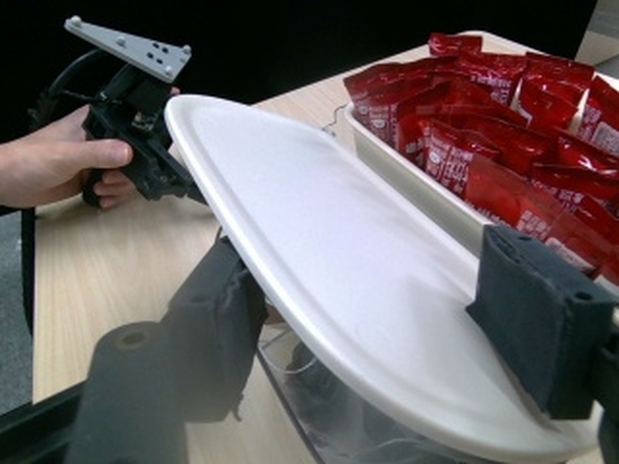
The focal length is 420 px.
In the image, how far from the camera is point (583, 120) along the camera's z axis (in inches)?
5.99

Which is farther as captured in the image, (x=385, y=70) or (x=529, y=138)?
(x=385, y=70)

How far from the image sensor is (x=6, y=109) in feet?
2.431

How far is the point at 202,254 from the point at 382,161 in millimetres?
215

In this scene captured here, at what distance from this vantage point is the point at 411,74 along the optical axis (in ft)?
0.584

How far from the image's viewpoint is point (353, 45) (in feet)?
3.080

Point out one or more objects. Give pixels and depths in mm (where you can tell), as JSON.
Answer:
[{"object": "lid", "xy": [343, 281]}, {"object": "sachets", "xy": [548, 126], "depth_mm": 142}]

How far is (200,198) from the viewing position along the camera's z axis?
36.5 cm

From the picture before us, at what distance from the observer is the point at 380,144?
17.1cm

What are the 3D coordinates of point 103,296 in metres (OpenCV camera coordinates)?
(-0.156, 0.050, 0.330)

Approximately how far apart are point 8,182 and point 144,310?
15.3 centimetres

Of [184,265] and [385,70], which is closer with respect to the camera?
[385,70]

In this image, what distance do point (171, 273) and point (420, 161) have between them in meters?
0.234

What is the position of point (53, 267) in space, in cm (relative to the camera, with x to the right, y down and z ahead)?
(-21.4, 3.0, 36.4)

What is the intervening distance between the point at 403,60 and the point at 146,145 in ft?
1.228

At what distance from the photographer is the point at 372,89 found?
177 mm

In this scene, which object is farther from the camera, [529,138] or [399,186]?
[399,186]

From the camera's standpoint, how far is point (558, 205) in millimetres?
112
